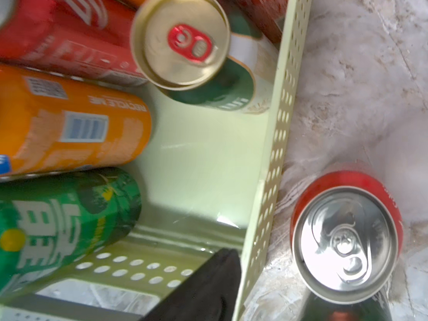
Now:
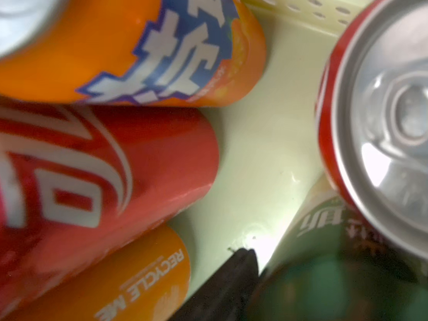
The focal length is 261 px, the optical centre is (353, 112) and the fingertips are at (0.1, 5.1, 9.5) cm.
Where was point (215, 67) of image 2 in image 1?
out of view
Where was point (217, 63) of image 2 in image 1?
out of view
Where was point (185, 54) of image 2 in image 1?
out of view
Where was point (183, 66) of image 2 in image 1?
out of view
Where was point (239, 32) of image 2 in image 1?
out of view
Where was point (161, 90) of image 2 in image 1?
out of view
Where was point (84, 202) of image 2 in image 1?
[82, 7]
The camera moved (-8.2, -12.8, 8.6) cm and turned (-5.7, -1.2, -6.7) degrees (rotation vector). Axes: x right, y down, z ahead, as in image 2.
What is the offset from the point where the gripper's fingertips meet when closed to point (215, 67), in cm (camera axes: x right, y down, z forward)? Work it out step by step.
Same point in image 1: out of view, so can't triangulate
Depth ≈ 10.9 cm
Right of the camera = (x − centre x) × depth / focal length = (215 − 353) × 10.9 / 261 = -5.8 cm
Down from the camera = (y − centre y) × depth / focal length = (67 − 112) × 10.9 / 261 = -1.9 cm
Offset = (right, down, depth) − fingertips = (-5.8, -1.9, 10.9) − (0.1, 5.1, 9.5) = (-5.9, -7.0, 1.4) cm
Is that point where the fingertips would close? no
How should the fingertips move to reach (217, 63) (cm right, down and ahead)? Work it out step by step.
Same point in image 1: out of view, so can't triangulate
Depth ≈ 10.8 cm
Right of the camera = (x − centre x) × depth / focal length = (217 − 353) × 10.8 / 261 = -5.6 cm
Down from the camera = (y − centre y) × depth / focal length = (63 − 112) × 10.8 / 261 = -2.0 cm
Offset = (right, down, depth) − fingertips = (-5.6, -2.0, 10.8) − (0.1, 5.1, 9.5) = (-5.7, -7.1, 1.3) cm
Is that point where the fingertips would close? no
